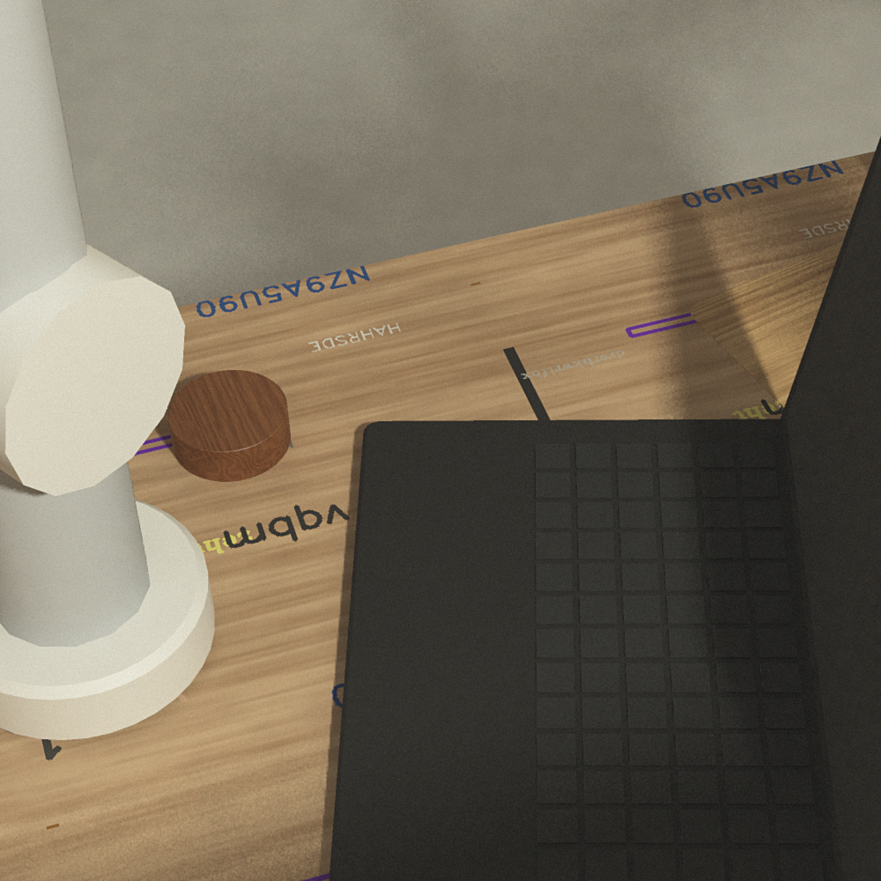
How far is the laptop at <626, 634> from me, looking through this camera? Roughly 36.7 in from the viewpoint.
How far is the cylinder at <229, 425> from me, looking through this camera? Roughly 40.3 in from the viewpoint.
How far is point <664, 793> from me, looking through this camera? Roughly 34.3 in from the viewpoint.
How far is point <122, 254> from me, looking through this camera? Roughly 94.3 in from the viewpoint.
